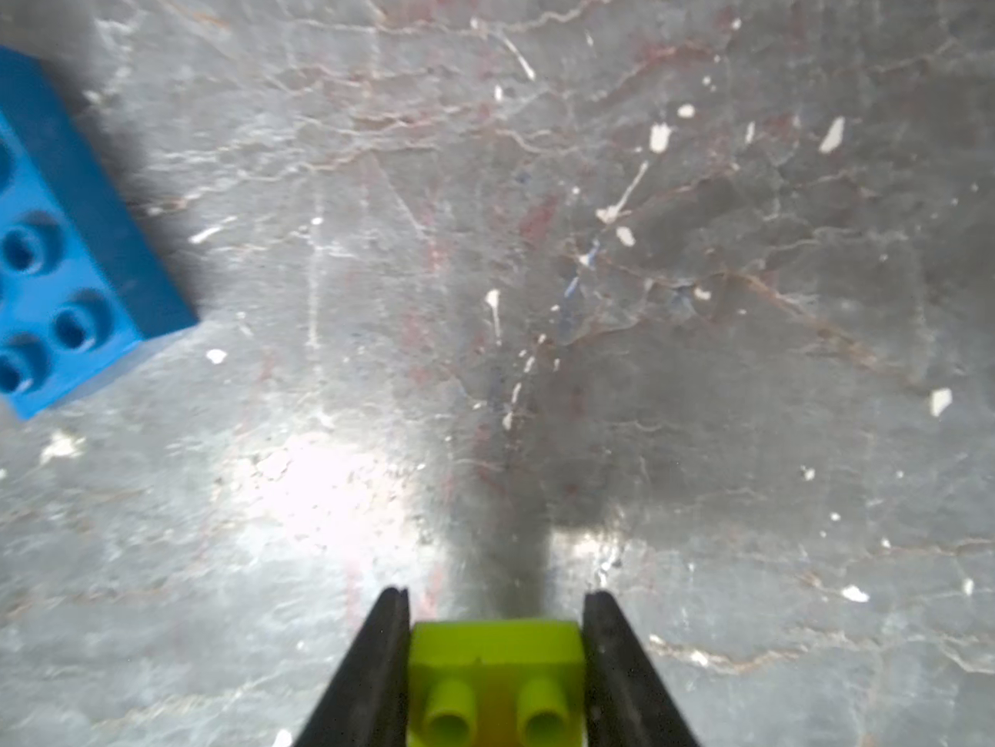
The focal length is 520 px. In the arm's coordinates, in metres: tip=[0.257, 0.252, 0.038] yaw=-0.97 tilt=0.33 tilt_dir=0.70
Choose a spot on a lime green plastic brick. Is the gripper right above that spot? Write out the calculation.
Lime green plastic brick: at (494, 674)
Spot straight below the gripper: (510, 613)
Error right in the image ≈ -0.002 m
Error up in the image ≈ 0.001 m
Image right, in the arm's axes = (cos(yaw), sin(yaw)) = (cos(-0.97), sin(-0.97)) = (0.565, -0.825)
Image up, in the arm's axes = (-sin(yaw), cos(yaw)) = (0.825, 0.565)
Move = error right × image right + error up × image up = -0.002 × (0.565, -0.825) + 0.001 × (0.825, 0.565) = (0.000, 0.002) m
Goal = tip + move = (0.257, 0.252) + (0.000, 0.002) = (0.257, 0.254) m
Distance to move = √(0.000² + 0.002²) = 0.002 m
Lined up (within 0.02 m)? 0.002 < 0.02, so yes
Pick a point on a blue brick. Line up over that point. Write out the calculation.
Blue brick: at (6, 212)
Spot straight below the gripper: (510, 613)
Error right in the image ≈ -0.095 m
Error up in the image ≈ 0.068 m
Image right, in the arm's axes = (cos(yaw), sin(yaw)) = (cos(-0.97), sin(-0.97)) = (0.565, -0.825)
Image up, in the arm's axes = (-sin(yaw), cos(yaw)) = (0.825, 0.565)
Move = error right × image right + error up × image up = -0.095 × (0.565, -0.825) + 0.068 × (0.825, 0.565) = (0.002, 0.117) m
Goal = tip + move = (0.257, 0.252) + (0.002, 0.117) = (0.259, 0.369) m
Distance to move = √(0.002² + 0.117²) = 0.117 m
Already lined up (within 0.02 m)? 0.117 ≥ 0.02, so no
